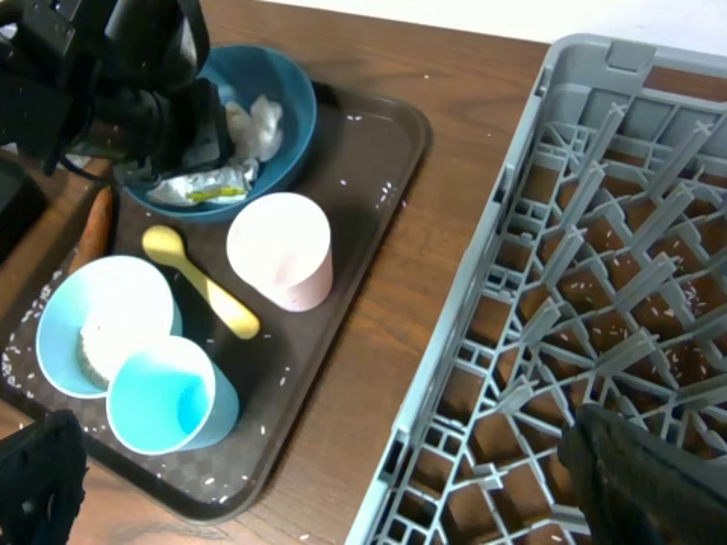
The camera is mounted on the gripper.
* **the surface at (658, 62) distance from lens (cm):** 37.4
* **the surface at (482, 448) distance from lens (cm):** 35.7
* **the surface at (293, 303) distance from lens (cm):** 38.2
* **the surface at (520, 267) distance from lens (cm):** 40.9
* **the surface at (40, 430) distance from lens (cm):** 7.8
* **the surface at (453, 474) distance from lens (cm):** 34.5
